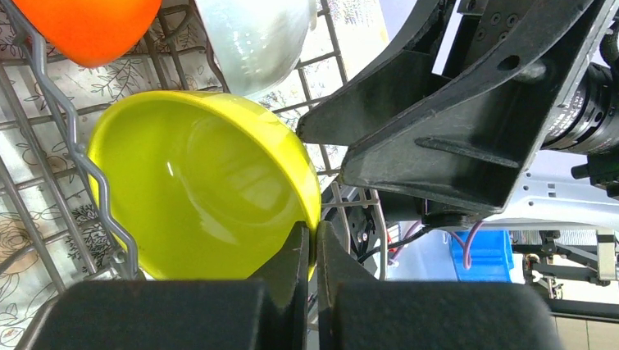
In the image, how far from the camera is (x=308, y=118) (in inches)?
7.36

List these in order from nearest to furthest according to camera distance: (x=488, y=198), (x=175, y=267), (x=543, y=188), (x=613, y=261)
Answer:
1. (x=488, y=198)
2. (x=175, y=267)
3. (x=543, y=188)
4. (x=613, y=261)

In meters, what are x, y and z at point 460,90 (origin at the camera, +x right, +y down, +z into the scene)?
(0.060, -0.034, 0.139)

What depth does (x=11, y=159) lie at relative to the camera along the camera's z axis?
0.173 metres

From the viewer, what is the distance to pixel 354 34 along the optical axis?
502 millimetres

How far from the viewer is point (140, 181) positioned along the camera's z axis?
18.1 cm

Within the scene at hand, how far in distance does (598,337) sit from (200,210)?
4184 mm

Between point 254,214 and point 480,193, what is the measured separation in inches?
4.56

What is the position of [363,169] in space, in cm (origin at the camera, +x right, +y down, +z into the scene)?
(2.2, -0.2, 14.2)

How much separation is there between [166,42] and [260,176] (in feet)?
0.439

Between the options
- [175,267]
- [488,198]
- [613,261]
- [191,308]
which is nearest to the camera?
[191,308]

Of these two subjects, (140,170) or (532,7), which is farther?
(140,170)

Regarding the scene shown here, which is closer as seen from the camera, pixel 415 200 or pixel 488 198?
pixel 488 198

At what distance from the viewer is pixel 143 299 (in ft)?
0.109

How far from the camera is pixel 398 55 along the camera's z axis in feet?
0.617

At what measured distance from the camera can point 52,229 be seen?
0.183 metres

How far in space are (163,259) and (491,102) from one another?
177mm

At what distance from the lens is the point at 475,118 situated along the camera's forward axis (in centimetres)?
14.9

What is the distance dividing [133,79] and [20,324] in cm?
14.6

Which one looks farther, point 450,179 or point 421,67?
point 421,67

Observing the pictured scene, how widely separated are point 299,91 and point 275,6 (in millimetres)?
192

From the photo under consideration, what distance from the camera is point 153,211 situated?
7.43 inches

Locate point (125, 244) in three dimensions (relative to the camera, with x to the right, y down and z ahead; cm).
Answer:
(-8.8, 3.4, 17.1)
